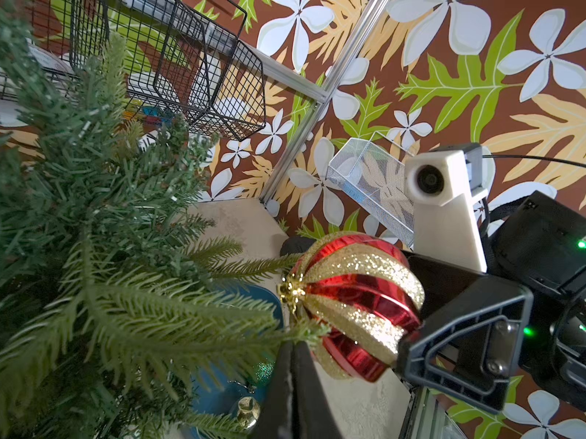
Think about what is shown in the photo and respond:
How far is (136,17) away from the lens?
34.2 centimetres

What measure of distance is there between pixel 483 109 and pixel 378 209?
299 millimetres

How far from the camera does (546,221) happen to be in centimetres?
18.5

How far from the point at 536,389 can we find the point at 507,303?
26.09 inches

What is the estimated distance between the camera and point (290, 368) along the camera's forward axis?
7.8 cm

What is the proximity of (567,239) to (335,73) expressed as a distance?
67.8 cm

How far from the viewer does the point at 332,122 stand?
2.488ft

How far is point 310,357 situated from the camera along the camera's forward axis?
0.08m

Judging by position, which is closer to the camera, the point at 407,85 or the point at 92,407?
the point at 92,407

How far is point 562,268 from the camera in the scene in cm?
17.6

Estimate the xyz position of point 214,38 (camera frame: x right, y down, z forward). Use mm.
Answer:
(-133, -287, 413)

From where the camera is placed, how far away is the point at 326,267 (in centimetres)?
12.1

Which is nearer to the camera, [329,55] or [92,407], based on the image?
[92,407]

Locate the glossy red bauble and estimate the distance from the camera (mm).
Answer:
(354, 304), 112 mm

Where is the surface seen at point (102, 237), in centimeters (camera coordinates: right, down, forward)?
(-10.5, 0.9, 13.5)

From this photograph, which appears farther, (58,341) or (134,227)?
(134,227)

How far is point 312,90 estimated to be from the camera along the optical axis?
26.48 inches

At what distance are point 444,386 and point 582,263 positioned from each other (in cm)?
14.3

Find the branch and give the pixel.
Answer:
(178,323)
